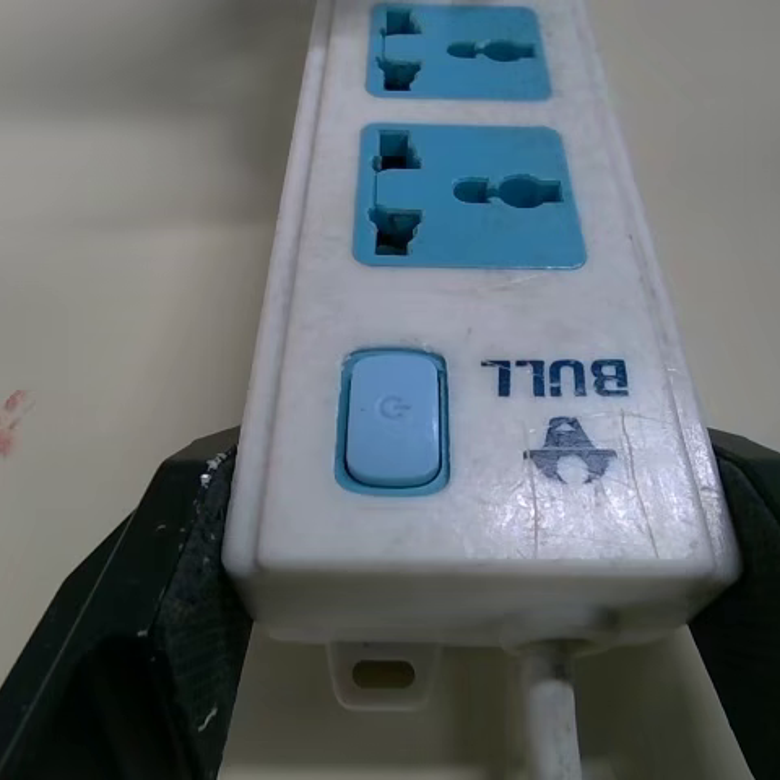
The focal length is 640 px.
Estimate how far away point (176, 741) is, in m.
0.063
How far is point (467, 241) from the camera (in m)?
0.093
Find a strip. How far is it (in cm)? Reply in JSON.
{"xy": [475, 325], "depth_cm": 8.4}
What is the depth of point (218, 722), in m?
0.070
